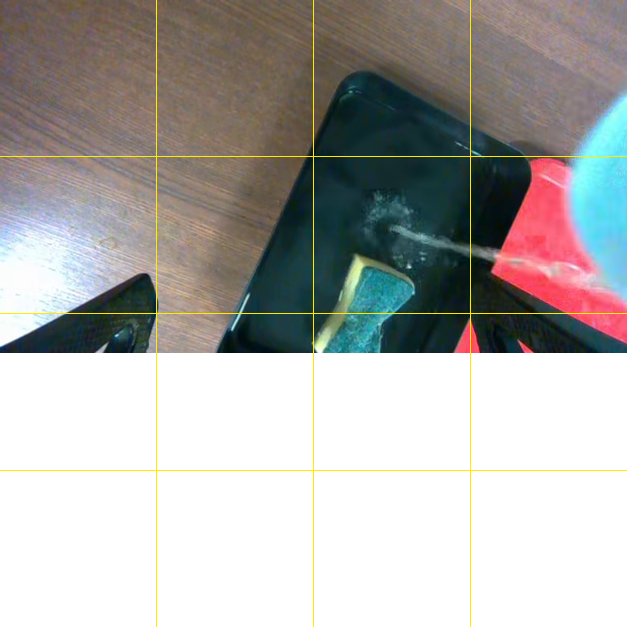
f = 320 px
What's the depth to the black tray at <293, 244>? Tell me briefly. Around 28.6 cm.
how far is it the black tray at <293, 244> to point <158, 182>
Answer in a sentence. That's roughly 12.8 cm.
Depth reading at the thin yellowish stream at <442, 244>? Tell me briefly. About 30.5 cm from the camera.
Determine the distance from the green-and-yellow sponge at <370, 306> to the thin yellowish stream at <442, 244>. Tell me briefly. Best guess: 9.5 cm.
